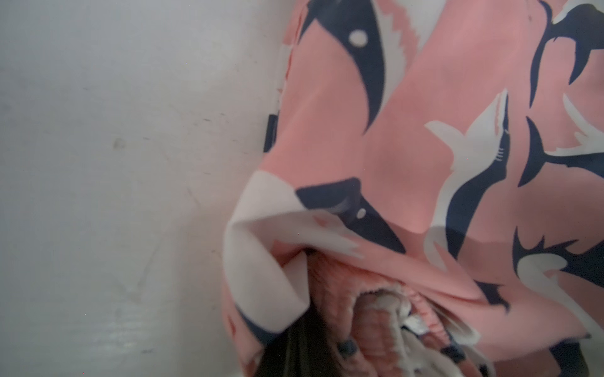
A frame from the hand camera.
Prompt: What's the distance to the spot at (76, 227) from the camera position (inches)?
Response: 2.7

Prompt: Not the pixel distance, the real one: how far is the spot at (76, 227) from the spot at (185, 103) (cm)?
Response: 5.3

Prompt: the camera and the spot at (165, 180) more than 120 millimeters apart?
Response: No.

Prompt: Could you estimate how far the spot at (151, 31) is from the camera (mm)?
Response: 76

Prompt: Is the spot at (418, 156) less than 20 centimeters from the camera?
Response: Yes.

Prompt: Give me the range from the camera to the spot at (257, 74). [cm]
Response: 8.8

